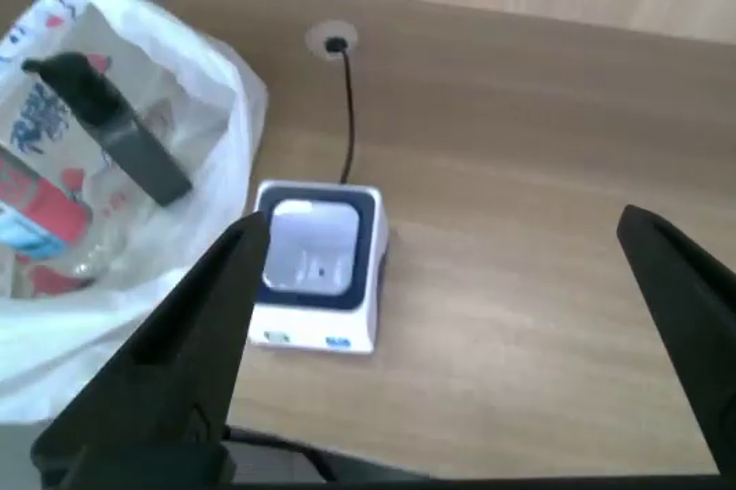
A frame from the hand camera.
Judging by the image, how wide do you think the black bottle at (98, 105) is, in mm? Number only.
37
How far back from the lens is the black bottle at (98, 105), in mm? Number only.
331
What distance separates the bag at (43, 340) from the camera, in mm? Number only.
315
